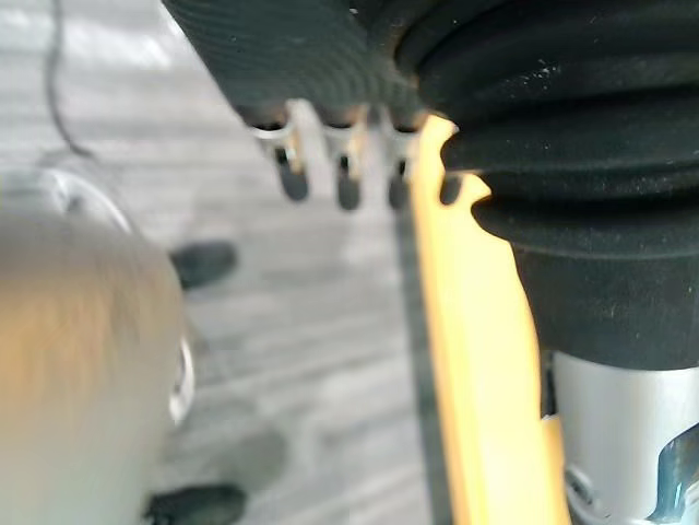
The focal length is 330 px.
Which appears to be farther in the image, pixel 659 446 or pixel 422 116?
pixel 422 116

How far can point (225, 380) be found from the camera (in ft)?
1.775

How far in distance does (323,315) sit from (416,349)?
0.682 feet

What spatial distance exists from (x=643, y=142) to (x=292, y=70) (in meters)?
0.077

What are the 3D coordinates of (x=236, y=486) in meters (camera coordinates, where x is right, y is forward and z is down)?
(-0.201, 0.529, 0.341)

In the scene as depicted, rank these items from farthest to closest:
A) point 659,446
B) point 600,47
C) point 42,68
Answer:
point 42,68 → point 659,446 → point 600,47

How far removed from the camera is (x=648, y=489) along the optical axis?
0.235 feet

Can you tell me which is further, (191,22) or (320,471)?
(320,471)

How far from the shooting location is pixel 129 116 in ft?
1.705

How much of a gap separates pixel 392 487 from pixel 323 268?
0.435 metres

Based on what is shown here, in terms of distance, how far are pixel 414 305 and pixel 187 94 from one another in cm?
55.6

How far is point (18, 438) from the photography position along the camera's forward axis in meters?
0.102

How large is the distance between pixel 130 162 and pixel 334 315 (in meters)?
0.413

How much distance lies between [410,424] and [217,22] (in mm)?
695

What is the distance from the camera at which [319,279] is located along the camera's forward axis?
611 millimetres

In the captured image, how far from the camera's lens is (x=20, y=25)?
475 mm

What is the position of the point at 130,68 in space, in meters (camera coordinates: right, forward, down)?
(-0.371, 0.526, -0.326)

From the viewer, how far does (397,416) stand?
64.5 centimetres

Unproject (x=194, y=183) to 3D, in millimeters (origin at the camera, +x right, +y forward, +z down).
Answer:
(-277, 546, -148)

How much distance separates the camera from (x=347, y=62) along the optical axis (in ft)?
0.262

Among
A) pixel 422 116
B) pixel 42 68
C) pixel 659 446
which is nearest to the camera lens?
pixel 659 446

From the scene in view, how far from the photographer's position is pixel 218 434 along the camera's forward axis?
0.531 metres

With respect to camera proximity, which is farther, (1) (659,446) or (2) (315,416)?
(2) (315,416)
